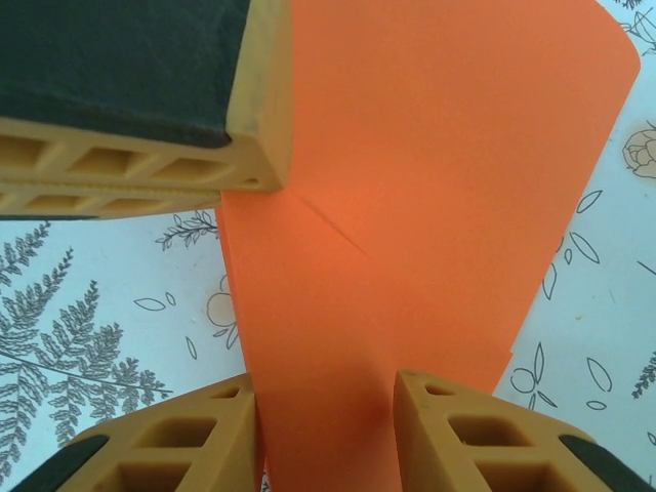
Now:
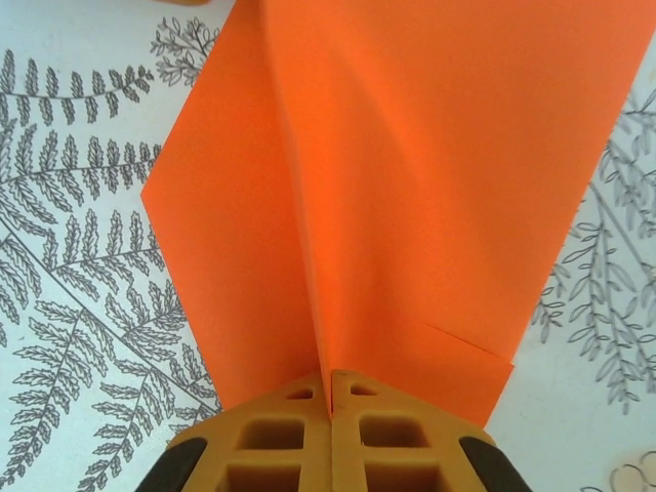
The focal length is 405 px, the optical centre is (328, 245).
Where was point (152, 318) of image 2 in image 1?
[12, 324]
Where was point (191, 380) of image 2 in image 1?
[55, 359]
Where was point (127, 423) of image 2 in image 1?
[14, 414]
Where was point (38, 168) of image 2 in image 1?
out of view
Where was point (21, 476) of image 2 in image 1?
out of view
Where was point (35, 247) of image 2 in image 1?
out of view
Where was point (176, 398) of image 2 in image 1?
[48, 378]
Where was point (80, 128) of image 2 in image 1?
out of view
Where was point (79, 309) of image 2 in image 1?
out of view
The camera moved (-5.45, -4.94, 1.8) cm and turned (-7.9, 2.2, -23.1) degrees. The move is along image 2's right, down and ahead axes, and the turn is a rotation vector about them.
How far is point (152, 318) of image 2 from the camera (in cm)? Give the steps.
In image 1: (12, 324)
Lens distortion: small
Corrected for the turn = (12, 324) rotated by (7.9, -2.2, 23.1) degrees = (-10, 133)
Parallax in y = 133 - 318 = -185 px
Pixels from centre = 133 - 245 = -112 px
Depth = (focal length × move down - pixels from centre × move ahead) / parallax = (405 × (-4.94) - (-112) × 1.8) / (-185) = (-2000.7 - (-201.6)) / (-185) = -1799.1 / (-185) = 9.7 cm
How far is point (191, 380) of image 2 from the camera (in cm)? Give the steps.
In image 1: (55, 359)
Lens distortion: small
Corrected for the turn = (55, 359) rotated by (7.9, -2.2, 23.1) degrees = (23, 184)
Parallax in y = 184 - 380 = -196 px
Pixels from centre = 184 - 245 = -61 px
Depth = (focal length × move down - pixels from centre × move ahead) / parallax = (405 × (-4.94) - (-61) × 1.8) / (-196) = (-2000.7 - (-109.8)) / (-196) = -1890.9 / (-196) = 9.6 cm
